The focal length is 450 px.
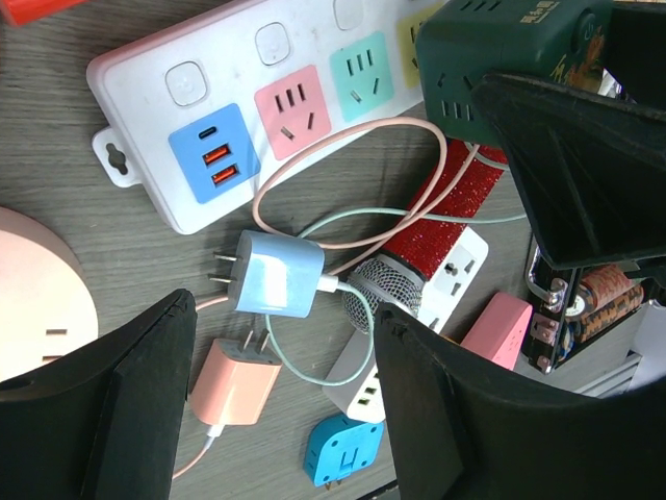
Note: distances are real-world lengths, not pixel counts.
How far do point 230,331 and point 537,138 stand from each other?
190mm

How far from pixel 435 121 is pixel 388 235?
8.6 centimetres

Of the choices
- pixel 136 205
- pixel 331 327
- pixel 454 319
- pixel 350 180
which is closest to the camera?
pixel 136 205

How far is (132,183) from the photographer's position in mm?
196

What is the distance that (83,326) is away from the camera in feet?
0.605

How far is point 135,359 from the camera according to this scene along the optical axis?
0.279ft

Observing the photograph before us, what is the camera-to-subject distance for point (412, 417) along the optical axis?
0.335 ft

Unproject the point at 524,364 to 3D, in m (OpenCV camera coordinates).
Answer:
(0.215, 0.128, 0.523)

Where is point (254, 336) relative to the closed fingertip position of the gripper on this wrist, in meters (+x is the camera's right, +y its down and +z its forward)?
(-0.033, 0.036, 0.129)

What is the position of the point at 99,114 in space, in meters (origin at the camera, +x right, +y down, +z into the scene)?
(-0.100, -0.058, 0.184)

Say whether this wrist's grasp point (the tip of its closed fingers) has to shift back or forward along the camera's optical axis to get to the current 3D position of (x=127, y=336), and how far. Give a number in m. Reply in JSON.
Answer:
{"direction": "back", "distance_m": 0.052}

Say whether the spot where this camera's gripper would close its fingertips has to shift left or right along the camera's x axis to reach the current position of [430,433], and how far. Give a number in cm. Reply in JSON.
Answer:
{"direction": "right", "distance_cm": 3.5}

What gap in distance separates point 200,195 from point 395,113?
0.115 m

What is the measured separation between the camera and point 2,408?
4.4 cm

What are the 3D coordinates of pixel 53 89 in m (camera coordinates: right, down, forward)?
(-0.113, -0.065, 0.171)

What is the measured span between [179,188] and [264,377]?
0.425 ft

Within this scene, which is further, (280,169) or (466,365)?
(280,169)

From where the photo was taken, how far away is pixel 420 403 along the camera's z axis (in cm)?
9.6

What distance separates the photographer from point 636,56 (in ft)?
0.647

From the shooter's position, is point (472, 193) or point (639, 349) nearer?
point (472, 193)

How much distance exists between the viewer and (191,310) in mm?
134

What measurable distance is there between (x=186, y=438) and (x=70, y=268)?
0.506 feet

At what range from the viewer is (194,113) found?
0.585 ft

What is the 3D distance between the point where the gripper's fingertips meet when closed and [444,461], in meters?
0.078

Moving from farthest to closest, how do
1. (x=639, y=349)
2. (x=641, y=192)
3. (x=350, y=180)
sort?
(x=639, y=349), (x=350, y=180), (x=641, y=192)

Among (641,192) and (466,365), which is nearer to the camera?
(466,365)

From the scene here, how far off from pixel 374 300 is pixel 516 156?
0.400 ft
